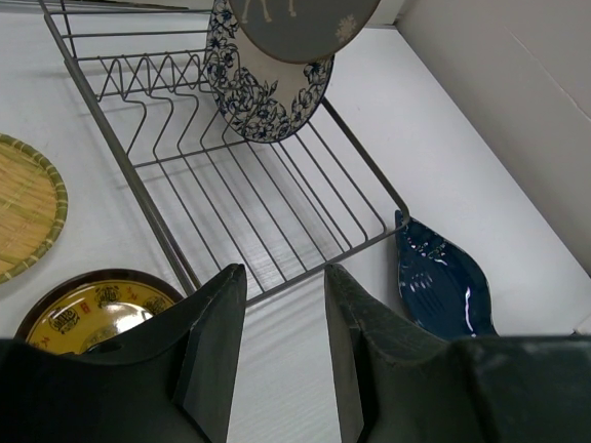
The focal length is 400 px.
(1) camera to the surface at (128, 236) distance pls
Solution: I'd say 41.8cm.
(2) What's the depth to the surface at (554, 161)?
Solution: Roughly 75.5cm.
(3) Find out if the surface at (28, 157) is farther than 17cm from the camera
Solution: yes
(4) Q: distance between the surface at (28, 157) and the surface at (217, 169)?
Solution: 20.0cm or so.
